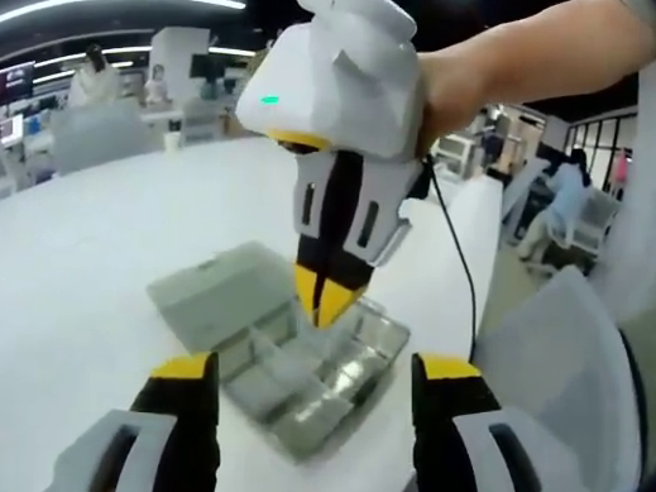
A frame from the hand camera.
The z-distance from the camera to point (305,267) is 7.1 in.
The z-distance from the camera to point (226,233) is 17.3 in.
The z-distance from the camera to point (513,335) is 9.9 in.
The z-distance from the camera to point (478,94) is 5.1 in.
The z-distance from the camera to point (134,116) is 34.0 in.
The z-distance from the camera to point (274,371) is 9.3 in.
